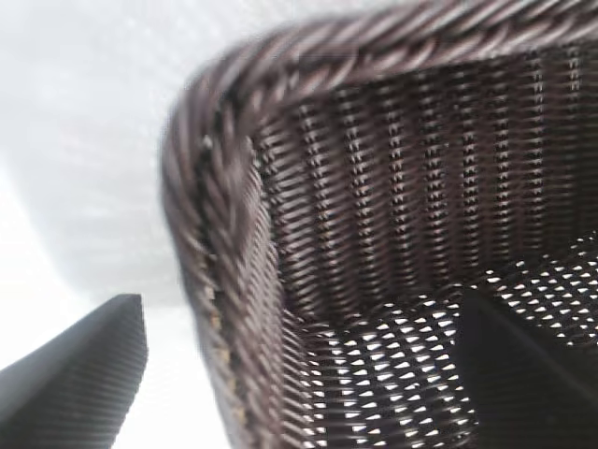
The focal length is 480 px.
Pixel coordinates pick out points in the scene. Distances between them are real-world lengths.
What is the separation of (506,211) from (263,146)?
0.133m

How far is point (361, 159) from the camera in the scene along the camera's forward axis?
23.6 cm

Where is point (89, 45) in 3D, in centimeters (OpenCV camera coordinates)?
(-8.9, -6.9, 20.1)

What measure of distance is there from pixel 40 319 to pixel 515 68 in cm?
25.7

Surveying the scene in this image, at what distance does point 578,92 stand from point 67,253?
0.842 ft

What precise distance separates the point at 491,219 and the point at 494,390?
16.6cm

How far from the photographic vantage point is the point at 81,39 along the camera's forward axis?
20.0 cm

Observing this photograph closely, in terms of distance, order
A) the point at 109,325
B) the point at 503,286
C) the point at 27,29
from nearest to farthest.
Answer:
1. the point at 109,325
2. the point at 27,29
3. the point at 503,286

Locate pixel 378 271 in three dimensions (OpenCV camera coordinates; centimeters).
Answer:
(4.0, 3.2, 26.1)

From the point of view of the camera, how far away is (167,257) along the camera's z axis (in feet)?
0.771

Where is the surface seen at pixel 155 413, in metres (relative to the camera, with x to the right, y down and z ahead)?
(-0.080, 0.108, 0.260)

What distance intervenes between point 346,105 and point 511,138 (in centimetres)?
8.7

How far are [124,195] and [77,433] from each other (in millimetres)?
149

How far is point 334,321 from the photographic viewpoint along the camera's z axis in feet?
0.881

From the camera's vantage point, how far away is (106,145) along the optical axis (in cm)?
21.4

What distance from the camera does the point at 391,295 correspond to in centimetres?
26.8

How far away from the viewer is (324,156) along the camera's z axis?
0.233 meters

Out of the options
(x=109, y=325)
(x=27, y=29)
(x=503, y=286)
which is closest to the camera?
(x=109, y=325)

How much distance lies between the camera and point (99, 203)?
221 mm

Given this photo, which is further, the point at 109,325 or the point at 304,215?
the point at 304,215

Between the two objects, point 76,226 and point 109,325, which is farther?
point 76,226

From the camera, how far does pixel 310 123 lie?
22.6 centimetres

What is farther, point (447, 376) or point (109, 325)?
point (447, 376)
